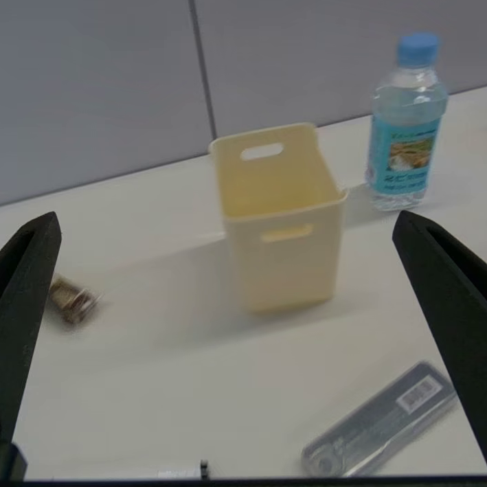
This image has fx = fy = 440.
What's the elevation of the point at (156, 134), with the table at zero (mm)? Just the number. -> 48
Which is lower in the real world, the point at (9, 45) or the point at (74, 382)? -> point at (74, 382)
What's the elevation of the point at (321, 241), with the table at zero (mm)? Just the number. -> 84
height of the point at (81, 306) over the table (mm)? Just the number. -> 21
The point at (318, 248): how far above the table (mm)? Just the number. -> 77
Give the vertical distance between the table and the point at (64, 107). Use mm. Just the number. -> 117
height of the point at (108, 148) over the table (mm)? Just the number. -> 46
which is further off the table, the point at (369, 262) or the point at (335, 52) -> point at (335, 52)
